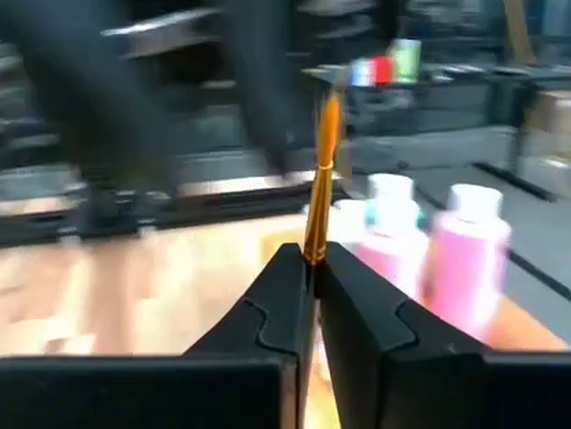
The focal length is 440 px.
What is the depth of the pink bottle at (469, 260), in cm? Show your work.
Actual size: about 5.5 cm
Edge pixels: (436, 256), (504, 266)
Size in the image = sqrt((504 - 436)^2 + (266 - 256)^2) = 69 px
Distance = focal length * actual size / size in the image = 440 * 5.5 / 69 = 35.1 cm
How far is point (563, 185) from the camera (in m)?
3.014
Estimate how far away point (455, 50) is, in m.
3.718
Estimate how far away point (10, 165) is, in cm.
15.0
